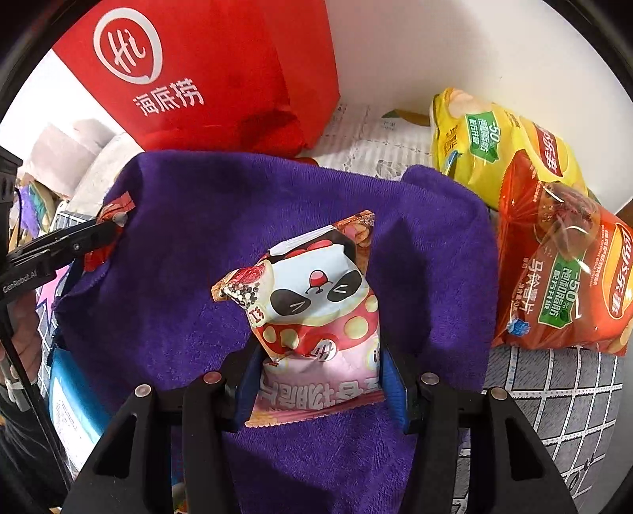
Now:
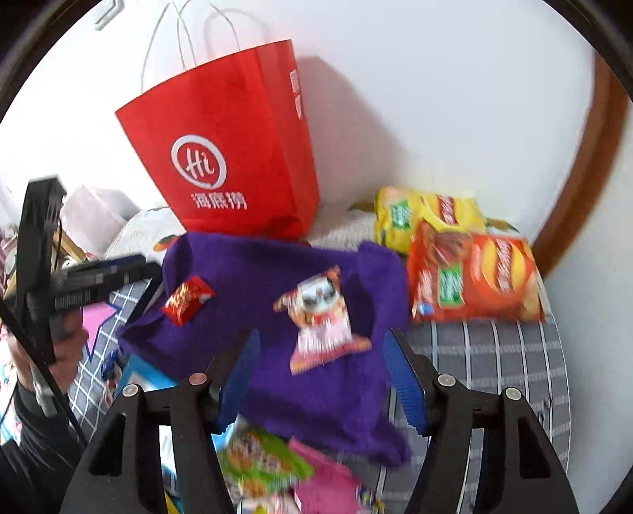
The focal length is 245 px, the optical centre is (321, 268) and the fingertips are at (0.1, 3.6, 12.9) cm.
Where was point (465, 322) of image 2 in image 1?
[553, 353]
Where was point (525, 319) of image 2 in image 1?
[608, 353]
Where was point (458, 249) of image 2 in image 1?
[585, 225]
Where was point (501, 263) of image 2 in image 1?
[622, 270]
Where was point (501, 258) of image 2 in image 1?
[623, 262]
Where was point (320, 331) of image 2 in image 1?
[311, 366]
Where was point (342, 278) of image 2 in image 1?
[375, 234]
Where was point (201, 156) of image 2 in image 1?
[126, 35]
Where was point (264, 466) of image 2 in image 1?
out of view
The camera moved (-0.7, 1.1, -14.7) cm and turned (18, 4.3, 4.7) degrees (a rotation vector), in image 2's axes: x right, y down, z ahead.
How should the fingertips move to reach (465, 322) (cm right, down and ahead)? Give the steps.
Match in image 1: (553, 353)
Lens distortion: too large to triangulate
Estimated depth ≈ 24.3 cm
Right of the camera ≈ 16.7 cm
Down from the camera ≈ 6.2 cm
Offset = (right, down, depth) − fingertips = (16.7, 6.2, 24.3) − (0.1, 3.6, 12.9) = (16.6, 2.6, 11.4) cm
Between the fingers? no
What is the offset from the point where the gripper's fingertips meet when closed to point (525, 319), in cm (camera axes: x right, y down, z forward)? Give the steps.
Match in image 1: (608, 353)
Lens distortion: too large to triangulate
Estimated depth ≈ 22.0 cm
Right of the camera ≈ 25.3 cm
Down from the camera ≈ 6.3 cm
Offset = (right, down, depth) − fingertips = (25.3, 6.3, 22.0) − (0.1, 3.6, 12.9) = (25.2, 2.7, 9.1) cm
Between the fingers? no
